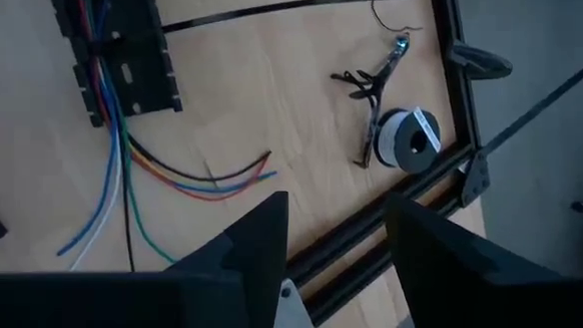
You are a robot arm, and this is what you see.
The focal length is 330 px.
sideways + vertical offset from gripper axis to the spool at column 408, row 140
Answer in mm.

98 to the right; 56 down

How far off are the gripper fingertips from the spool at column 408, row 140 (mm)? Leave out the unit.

251

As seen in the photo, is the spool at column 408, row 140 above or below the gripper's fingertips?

above

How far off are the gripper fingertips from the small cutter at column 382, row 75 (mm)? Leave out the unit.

255

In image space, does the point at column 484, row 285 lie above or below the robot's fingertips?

below

